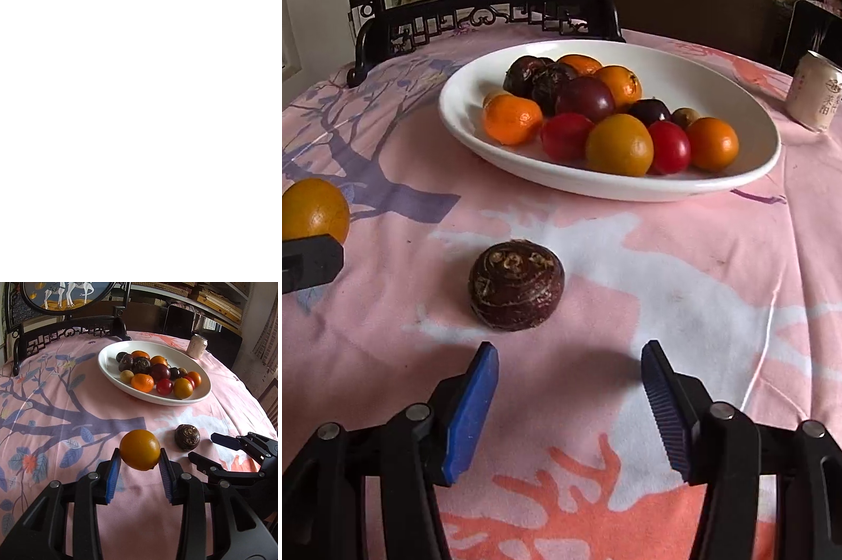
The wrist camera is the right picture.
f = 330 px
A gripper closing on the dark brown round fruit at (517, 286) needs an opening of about 4 cm.
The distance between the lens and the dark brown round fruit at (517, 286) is 12 cm.
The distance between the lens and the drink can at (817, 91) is 25 cm.
